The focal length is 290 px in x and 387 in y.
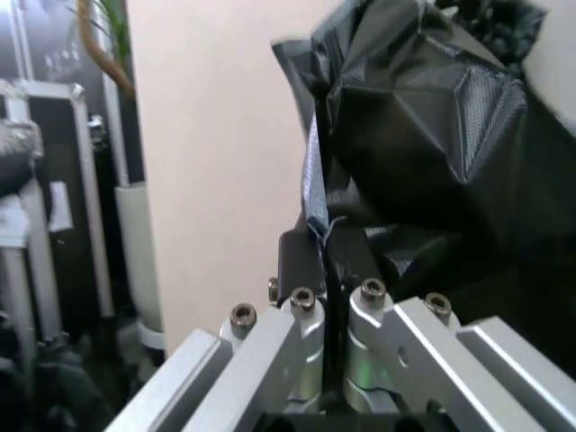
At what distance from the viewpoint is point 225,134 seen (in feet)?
1.595

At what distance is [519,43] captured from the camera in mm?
253

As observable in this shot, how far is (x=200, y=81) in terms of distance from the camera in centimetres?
50.2

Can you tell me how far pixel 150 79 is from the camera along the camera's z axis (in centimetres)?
57.0

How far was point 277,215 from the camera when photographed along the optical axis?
45.1cm

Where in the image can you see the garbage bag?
(414, 125)

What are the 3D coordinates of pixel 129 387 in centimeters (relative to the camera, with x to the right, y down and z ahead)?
(-45.6, 36.8, 84.0)

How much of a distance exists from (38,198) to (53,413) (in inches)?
17.29

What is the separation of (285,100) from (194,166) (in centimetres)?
21.0

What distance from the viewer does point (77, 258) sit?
898mm

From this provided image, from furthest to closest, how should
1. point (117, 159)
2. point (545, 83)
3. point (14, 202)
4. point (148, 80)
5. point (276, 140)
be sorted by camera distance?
point (117, 159) > point (14, 202) > point (148, 80) > point (276, 140) > point (545, 83)

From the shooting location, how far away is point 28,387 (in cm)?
74.8

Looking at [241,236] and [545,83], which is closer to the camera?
[545,83]

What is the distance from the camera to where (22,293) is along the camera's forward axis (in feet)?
2.640

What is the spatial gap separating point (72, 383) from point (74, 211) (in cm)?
38.5

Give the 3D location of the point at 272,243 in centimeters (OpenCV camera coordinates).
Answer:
(-2.1, 2.9, 46.5)

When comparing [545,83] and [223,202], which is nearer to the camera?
[545,83]

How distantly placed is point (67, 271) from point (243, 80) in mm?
787
